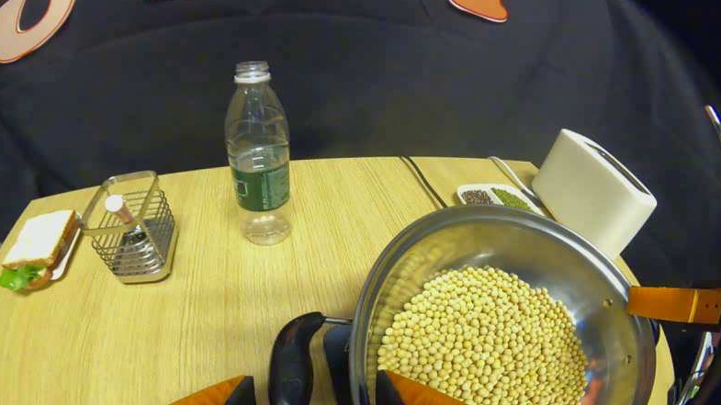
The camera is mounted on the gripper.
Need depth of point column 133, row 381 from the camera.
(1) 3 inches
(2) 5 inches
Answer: (2)
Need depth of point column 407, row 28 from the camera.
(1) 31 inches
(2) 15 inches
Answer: (2)
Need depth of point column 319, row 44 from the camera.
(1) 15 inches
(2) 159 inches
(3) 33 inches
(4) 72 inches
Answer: (1)
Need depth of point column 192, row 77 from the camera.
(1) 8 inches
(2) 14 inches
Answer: (2)
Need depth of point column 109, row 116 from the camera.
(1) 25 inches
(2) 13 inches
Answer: (2)
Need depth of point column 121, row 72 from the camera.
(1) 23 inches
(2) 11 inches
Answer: (2)
